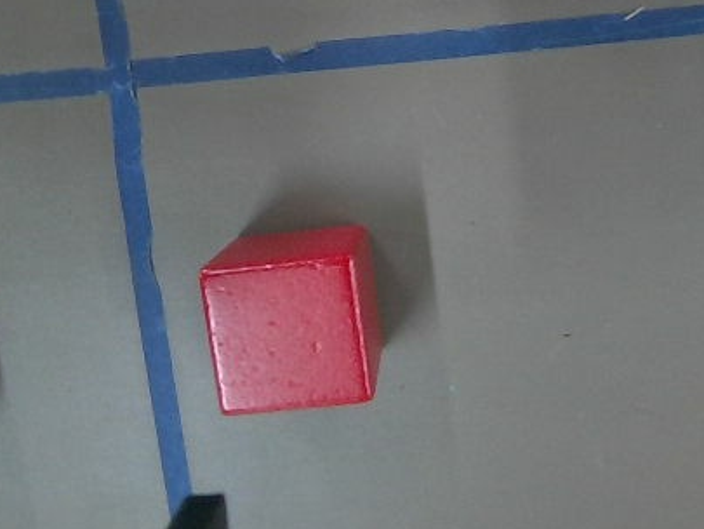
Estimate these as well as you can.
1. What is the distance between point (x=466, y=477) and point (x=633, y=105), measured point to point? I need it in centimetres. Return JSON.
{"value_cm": 15.2}
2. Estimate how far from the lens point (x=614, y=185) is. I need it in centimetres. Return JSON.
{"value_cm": 28.1}
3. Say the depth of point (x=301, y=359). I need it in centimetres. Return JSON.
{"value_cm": 25.5}
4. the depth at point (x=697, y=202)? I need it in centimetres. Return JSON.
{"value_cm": 27.9}
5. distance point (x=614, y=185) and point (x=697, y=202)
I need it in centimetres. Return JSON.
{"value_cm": 3.0}
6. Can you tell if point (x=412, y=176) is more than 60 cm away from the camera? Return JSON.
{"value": false}
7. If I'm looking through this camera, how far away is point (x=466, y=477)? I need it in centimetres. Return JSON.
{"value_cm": 31.2}
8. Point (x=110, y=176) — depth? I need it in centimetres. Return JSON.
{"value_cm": 29.8}
